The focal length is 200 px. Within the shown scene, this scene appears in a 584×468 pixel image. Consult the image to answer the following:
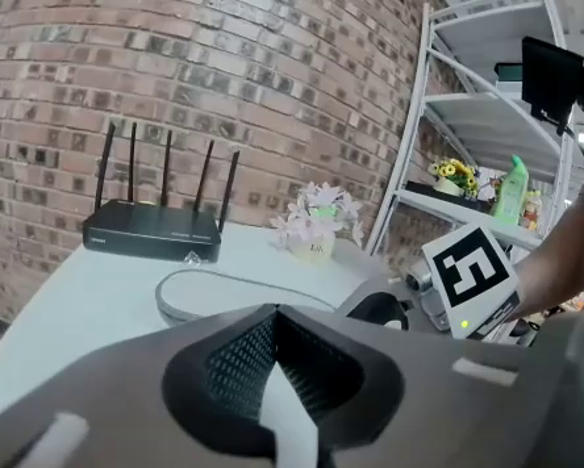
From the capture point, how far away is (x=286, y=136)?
0.561 meters

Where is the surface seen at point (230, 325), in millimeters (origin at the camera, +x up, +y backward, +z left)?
(-45, -91, 29)

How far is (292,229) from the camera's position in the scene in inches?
18.25

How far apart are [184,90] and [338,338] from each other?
0.602m

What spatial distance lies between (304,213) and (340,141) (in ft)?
1.184

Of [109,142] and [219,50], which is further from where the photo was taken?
[219,50]

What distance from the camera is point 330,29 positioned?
0.460 meters

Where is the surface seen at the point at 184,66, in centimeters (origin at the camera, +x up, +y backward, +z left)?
(43.7, -36.3, 27.8)

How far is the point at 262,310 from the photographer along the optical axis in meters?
0.110

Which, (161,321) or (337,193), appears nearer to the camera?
(161,321)

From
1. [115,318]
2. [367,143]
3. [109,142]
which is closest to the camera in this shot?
[115,318]

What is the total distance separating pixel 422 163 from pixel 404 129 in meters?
0.233

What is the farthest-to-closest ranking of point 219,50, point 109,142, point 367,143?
point 367,143 > point 219,50 > point 109,142

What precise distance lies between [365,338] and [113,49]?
73.2 centimetres

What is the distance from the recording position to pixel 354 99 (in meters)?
0.601

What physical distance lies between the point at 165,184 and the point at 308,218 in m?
0.356

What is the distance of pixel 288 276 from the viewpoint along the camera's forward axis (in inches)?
16.29

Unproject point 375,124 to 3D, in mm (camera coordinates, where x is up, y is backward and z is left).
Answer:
(419, -678, -337)

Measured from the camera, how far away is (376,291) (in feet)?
0.718

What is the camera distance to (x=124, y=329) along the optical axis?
0.171m

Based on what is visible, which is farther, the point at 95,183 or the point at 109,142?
the point at 95,183

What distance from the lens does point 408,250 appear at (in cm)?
110.1

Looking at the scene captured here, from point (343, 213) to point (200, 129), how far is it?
1.436ft
